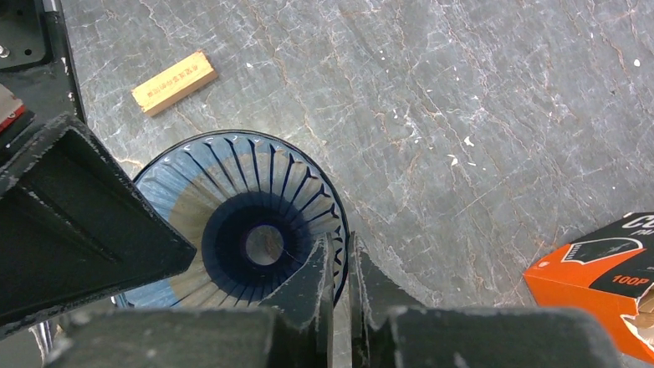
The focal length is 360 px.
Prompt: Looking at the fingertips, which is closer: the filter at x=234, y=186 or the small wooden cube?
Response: The filter

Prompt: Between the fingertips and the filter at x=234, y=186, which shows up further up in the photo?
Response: The filter at x=234, y=186

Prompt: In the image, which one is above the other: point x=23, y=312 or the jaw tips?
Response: The jaw tips

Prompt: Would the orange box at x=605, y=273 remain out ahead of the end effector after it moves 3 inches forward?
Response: No

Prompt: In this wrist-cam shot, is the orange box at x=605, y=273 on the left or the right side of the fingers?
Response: Right

